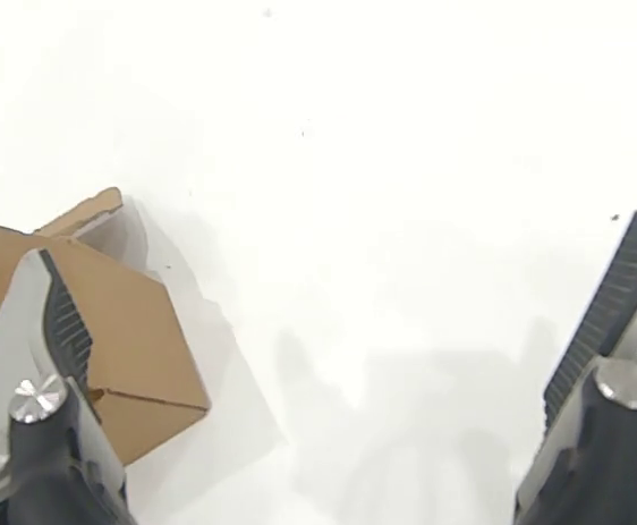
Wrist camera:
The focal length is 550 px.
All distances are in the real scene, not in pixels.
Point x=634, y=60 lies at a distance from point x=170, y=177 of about 274 millimetres.
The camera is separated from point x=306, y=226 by 302 millimetres.
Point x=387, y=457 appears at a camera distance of 252 millimetres.
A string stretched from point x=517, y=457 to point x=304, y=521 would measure 99 millimetres.
